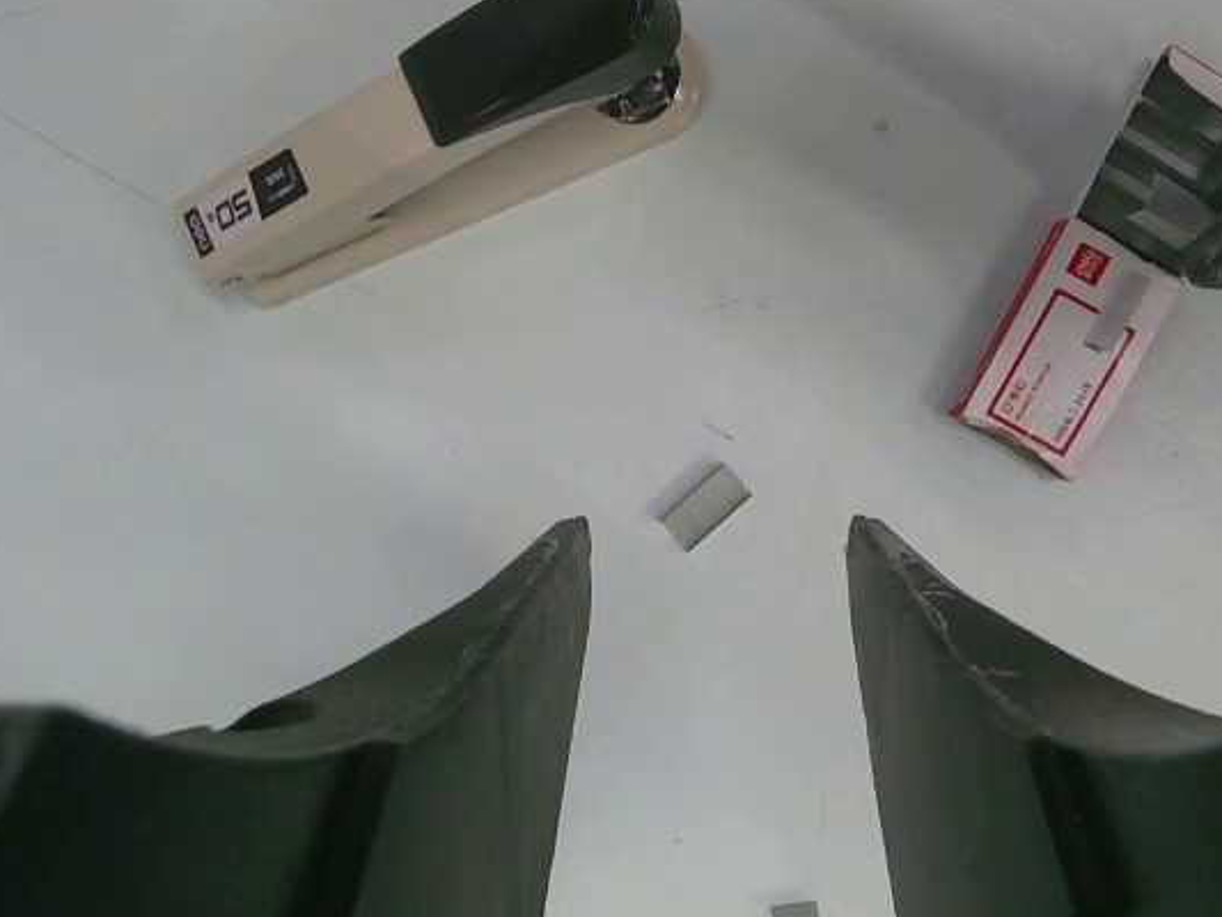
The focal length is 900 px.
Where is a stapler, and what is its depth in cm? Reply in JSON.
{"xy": [565, 76], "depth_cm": 21.1}
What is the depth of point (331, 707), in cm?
7.4
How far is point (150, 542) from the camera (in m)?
0.272
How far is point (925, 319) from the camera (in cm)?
27.3
